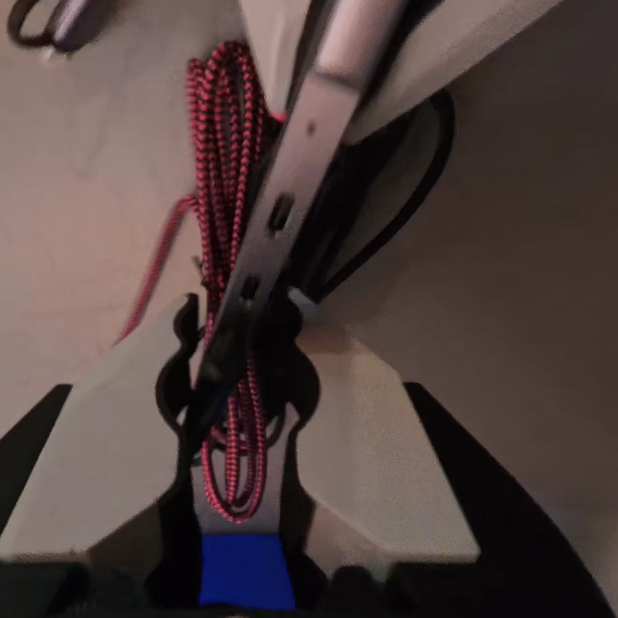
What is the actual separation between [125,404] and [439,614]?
62 mm

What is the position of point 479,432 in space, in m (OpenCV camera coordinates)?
(0.074, 0.056, 0.208)

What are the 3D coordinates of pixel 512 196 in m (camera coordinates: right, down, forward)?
(0.062, -0.034, 0.155)

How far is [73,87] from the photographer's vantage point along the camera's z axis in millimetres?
143

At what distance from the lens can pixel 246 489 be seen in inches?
5.89

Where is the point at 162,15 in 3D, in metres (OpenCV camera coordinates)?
(-0.045, -0.087, 0.132)

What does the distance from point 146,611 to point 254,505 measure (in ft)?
0.374

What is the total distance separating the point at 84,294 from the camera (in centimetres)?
18.5

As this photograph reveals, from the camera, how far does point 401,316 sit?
18.0 cm

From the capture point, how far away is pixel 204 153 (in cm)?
13.4

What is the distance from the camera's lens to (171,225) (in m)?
0.164

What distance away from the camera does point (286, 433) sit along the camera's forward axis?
0.222 meters

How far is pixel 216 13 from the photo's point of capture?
0.433 ft

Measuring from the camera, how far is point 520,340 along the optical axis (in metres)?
0.182
